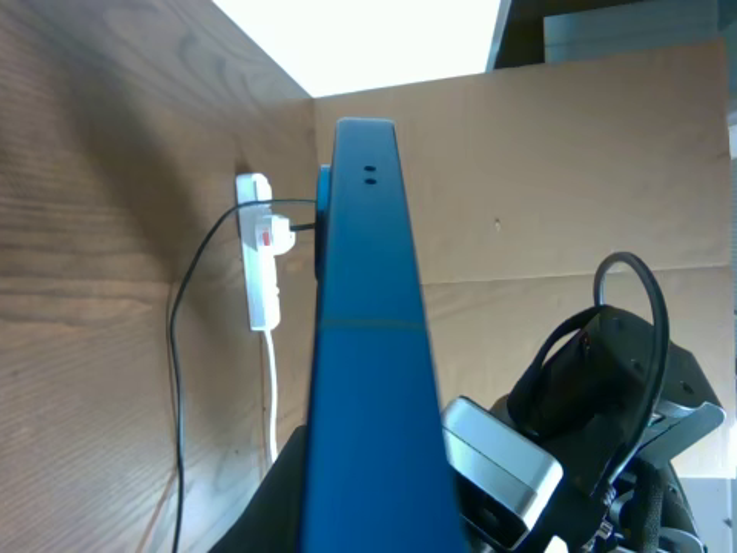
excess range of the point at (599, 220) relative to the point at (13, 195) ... 0.648 meters
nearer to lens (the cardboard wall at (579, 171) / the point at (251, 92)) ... The point at (251, 92)
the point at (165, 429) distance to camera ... 0.447 meters
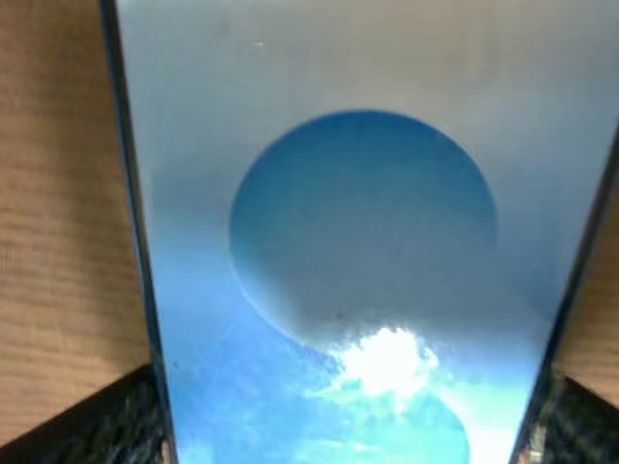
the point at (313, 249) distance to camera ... 0.074 meters
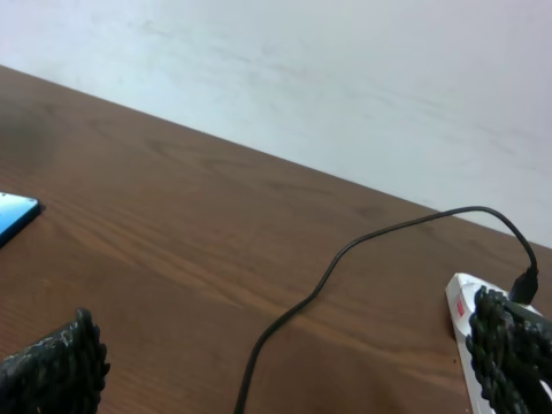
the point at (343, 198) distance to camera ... 0.563 meters
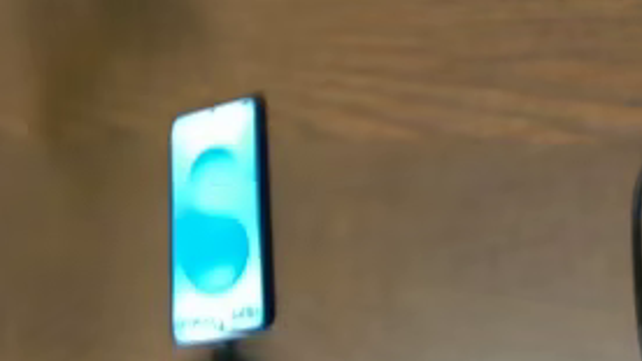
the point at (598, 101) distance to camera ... 0.418 meters
